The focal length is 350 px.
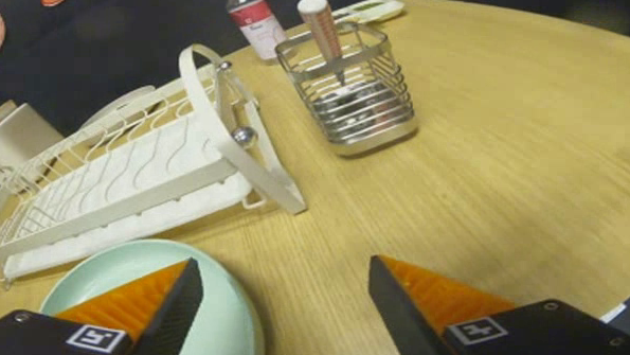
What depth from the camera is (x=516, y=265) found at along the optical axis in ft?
0.499

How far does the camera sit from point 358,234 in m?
0.208

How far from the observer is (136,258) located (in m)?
0.241

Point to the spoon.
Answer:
(321, 31)

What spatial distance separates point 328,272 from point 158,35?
711mm

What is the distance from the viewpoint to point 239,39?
69.9 centimetres

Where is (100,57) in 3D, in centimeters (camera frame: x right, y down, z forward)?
(-49.5, -31.4, 64.7)

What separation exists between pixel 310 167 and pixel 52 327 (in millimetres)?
222

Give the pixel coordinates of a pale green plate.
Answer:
(208, 345)

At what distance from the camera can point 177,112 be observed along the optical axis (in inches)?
19.09

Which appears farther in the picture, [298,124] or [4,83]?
[4,83]

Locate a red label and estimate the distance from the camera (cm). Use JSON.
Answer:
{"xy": [253, 15], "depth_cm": 45.2}

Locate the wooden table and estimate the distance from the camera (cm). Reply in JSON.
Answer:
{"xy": [535, 156], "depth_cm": 18.9}

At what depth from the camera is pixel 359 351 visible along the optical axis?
15.4 cm

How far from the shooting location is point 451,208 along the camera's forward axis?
19.4cm

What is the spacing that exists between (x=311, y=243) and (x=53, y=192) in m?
0.481

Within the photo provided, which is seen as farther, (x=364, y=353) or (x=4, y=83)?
(x=4, y=83)

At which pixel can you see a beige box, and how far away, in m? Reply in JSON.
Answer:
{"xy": [12, 142], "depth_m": 0.478}

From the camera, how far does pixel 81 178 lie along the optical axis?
1.446 feet

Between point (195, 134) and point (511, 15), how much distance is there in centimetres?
40.5

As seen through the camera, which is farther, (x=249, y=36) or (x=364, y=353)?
(x=249, y=36)

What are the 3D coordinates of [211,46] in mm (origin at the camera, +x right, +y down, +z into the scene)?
(-226, -335, 695)

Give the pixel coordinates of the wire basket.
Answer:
(349,96)
